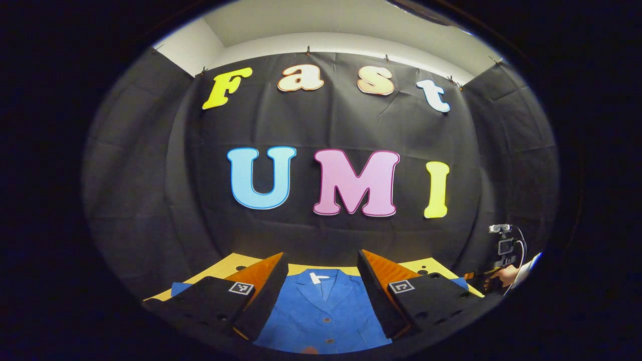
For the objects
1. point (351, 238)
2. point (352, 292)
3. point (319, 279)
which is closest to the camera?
point (352, 292)

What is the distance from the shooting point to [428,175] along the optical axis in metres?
0.626

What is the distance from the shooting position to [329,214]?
0.672 meters

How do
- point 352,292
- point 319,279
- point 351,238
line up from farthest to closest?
point 351,238
point 319,279
point 352,292

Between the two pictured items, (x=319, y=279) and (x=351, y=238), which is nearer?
(x=319, y=279)

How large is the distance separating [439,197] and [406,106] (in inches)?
20.95

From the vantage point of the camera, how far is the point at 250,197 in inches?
27.24

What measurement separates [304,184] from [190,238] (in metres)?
0.825

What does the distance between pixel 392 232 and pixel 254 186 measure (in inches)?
26.80

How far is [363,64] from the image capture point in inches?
25.79

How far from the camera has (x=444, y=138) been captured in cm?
61.3

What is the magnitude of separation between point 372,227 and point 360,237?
3.00 inches

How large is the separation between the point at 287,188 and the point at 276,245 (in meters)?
0.336

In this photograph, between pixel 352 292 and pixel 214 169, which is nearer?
pixel 352 292

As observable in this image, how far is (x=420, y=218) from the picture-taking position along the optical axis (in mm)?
638

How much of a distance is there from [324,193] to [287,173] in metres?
0.185

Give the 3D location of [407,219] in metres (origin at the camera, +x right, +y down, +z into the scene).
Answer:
(0.395, 0.183, 0.643)

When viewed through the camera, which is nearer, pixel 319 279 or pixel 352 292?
pixel 352 292

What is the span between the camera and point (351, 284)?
0.500 meters

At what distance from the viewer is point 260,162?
68.3 centimetres

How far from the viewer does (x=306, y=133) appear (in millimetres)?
672

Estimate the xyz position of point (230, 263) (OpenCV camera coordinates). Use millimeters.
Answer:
(-470, 467, 640)

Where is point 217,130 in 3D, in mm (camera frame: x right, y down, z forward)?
(-539, -321, 669)
